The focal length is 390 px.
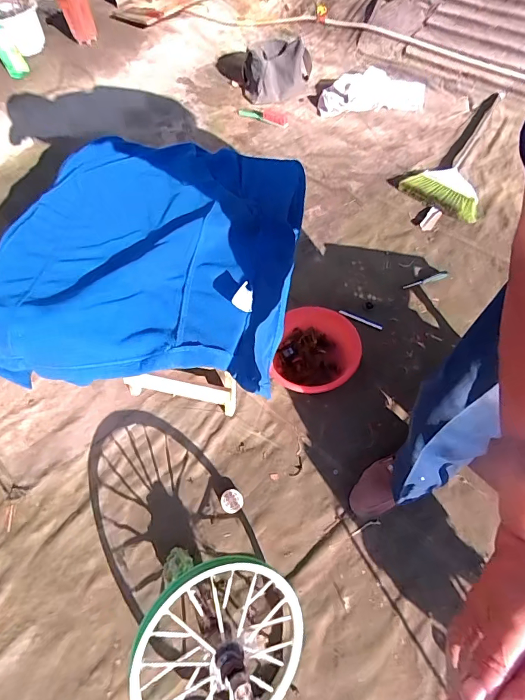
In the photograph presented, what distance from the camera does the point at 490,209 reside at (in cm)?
136.8

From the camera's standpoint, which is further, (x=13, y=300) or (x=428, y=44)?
(x=428, y=44)

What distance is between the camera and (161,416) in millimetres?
1085

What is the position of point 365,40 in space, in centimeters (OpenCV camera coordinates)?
(48.6, -146.2, 186.6)

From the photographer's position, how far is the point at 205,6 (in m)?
2.02

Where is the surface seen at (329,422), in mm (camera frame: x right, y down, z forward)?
(178, 194, 1047)

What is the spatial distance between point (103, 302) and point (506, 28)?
2059 mm

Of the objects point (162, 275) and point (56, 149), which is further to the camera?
point (56, 149)

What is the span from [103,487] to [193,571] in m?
0.40

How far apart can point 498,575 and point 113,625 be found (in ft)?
2.74

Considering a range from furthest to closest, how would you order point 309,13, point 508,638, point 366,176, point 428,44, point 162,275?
point 309,13
point 428,44
point 366,176
point 162,275
point 508,638

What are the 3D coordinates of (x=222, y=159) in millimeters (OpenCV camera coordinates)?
(-82, -387, 801)

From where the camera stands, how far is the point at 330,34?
1937 millimetres

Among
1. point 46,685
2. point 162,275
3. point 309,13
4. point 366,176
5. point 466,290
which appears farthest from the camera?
point 309,13

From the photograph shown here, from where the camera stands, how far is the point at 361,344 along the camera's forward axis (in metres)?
1.14

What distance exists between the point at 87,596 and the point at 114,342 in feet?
2.04

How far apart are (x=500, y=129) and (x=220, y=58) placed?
4.393 feet

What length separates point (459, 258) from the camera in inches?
49.68

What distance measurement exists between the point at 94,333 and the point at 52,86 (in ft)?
6.24

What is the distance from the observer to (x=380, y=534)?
898 millimetres

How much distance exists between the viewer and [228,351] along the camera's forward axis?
591mm

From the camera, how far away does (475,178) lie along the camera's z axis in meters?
1.45

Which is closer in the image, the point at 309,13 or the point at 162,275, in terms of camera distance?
the point at 162,275
